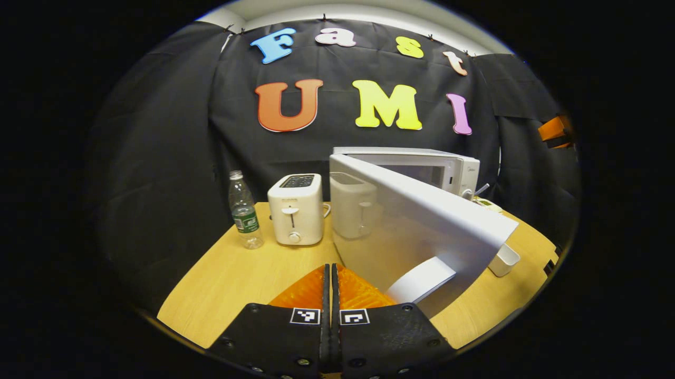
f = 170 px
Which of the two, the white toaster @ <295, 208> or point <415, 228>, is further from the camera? white toaster @ <295, 208>
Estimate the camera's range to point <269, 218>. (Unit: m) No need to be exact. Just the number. 0.54
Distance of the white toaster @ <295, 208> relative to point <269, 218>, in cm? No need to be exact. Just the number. 23
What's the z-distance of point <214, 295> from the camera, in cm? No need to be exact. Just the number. 19
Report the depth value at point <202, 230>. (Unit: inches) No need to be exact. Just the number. 22
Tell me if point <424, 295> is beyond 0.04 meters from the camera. yes
